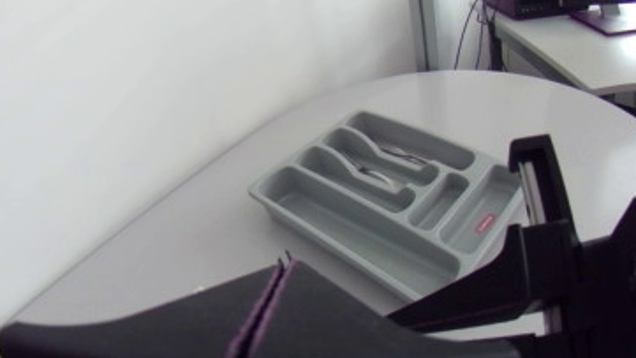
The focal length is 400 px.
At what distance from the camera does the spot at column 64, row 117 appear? 58.6 cm.
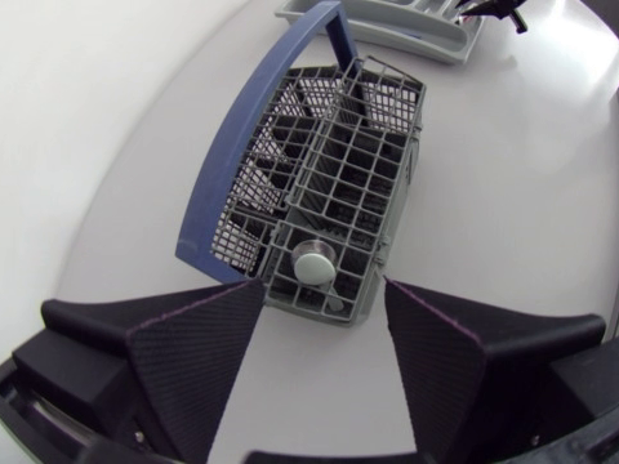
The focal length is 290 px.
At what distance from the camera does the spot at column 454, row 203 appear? 32.9 cm.
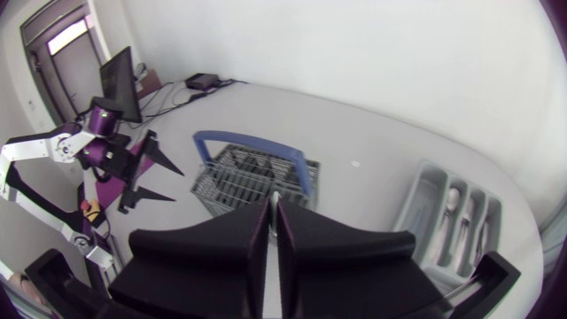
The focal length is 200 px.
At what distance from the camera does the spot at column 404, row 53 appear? 46.6 cm.
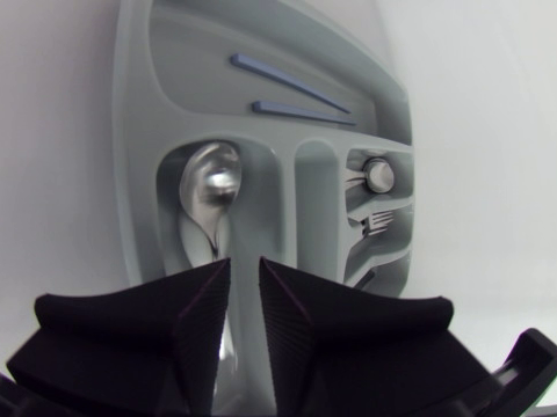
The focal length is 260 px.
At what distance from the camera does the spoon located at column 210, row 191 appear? 11.3 cm.
